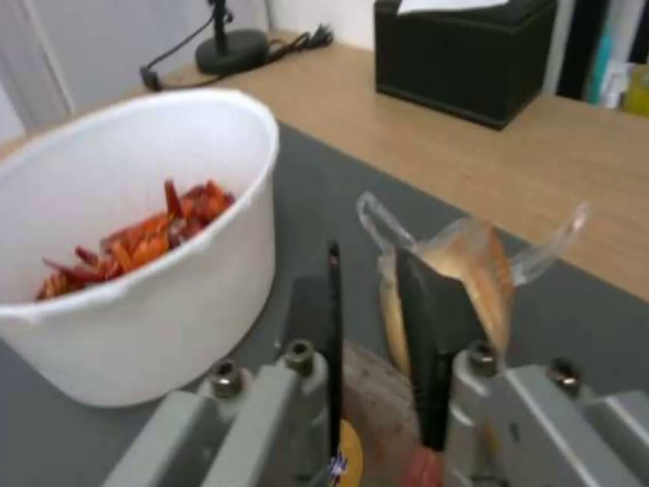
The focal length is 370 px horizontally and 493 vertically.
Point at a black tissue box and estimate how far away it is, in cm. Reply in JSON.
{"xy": [474, 63], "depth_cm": 45.3}
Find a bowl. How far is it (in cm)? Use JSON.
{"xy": [121, 342], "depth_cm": 21.2}
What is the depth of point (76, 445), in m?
0.24
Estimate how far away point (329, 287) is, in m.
0.11
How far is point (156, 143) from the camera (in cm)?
37.1
